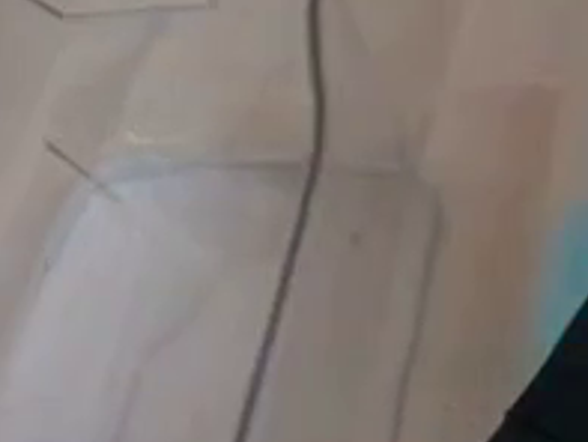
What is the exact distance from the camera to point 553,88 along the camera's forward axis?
303 millimetres

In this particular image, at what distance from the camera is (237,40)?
1.254ft

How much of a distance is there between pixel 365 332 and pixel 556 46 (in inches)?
4.44

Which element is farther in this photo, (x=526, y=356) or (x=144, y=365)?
(x=144, y=365)

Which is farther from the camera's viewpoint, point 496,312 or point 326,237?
point 326,237

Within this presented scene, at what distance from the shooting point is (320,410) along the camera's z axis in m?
0.288

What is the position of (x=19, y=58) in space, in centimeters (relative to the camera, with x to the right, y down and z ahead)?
(-10.9, -6.8, 43.7)

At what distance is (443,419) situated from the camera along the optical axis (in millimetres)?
268

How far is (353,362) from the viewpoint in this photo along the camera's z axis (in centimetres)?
29.0

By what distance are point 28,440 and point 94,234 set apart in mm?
72

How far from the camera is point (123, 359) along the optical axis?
332 millimetres

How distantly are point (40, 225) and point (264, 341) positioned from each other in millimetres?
112

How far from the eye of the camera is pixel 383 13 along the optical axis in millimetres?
354

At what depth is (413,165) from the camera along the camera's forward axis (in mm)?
315

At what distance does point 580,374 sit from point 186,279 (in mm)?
262

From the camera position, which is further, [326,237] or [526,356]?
[326,237]

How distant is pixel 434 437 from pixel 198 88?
17.2 centimetres

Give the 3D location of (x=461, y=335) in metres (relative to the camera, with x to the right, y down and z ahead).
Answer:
(0.048, 0.033, 0.277)

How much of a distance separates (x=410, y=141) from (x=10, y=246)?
15.2 centimetres

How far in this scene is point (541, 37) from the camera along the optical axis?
31.5cm

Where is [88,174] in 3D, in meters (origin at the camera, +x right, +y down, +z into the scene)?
(-0.071, -0.017, 0.382)
